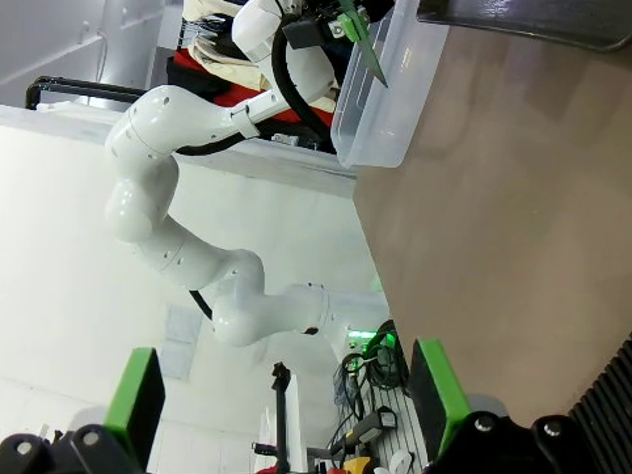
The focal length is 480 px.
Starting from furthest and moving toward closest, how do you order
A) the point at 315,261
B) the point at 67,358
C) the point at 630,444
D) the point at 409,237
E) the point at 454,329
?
the point at 67,358, the point at 315,261, the point at 409,237, the point at 454,329, the point at 630,444

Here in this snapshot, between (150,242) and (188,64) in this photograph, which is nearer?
(150,242)

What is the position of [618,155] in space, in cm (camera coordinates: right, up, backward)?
(25.1, 6.5, -33.2)

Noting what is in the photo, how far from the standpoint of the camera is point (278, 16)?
57.7 centimetres

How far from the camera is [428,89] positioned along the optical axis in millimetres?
740

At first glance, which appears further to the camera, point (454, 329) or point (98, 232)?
point (98, 232)

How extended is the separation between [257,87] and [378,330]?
1248 millimetres

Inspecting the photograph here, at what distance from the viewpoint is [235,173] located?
6.655 feet

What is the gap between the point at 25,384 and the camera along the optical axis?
2.747 meters

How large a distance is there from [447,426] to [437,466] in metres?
0.016

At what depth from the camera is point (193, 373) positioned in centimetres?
273.0

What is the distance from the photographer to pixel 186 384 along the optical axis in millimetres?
2776

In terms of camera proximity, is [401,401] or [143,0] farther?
[143,0]

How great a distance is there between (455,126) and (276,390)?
3.781 ft

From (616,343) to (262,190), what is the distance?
1.833 meters

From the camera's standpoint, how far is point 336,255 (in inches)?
88.29

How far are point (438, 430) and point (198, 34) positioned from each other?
2106 mm

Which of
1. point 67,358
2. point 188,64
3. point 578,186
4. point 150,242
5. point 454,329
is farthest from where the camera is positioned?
point 67,358

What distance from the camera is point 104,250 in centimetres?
222.2

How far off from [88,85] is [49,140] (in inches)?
14.30

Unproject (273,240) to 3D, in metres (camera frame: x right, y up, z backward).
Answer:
(-0.195, -0.015, -2.167)

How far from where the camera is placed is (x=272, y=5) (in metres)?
0.572

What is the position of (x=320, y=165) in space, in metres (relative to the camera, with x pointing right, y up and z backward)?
(0.025, 0.361, -2.375)
